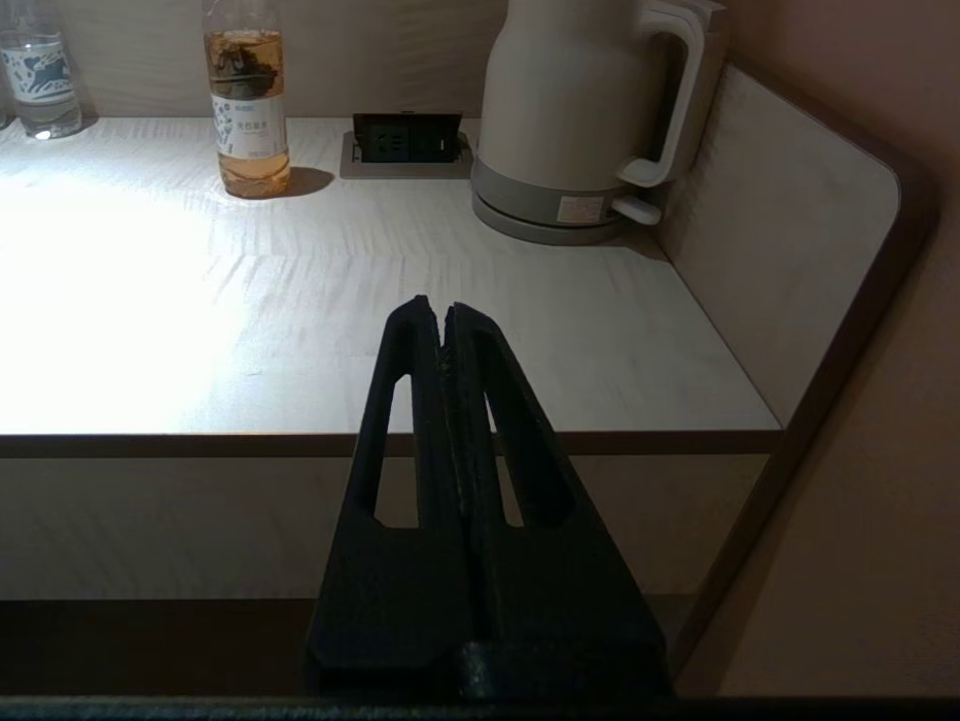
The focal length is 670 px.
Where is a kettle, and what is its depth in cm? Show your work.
Pixel: (567, 166)
Edge pixels: (484, 87), (700, 133)
Size in pixels = √((700 − 484)² + (133 − 87)²) = 221 px
True size ≈ 16.9 cm
Depth = focal length × true size ÷ size in pixels = 670 × 16.9 ÷ 221 = 51.2 cm
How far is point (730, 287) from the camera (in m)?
0.45
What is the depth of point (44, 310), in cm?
47.0
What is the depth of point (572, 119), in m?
0.49
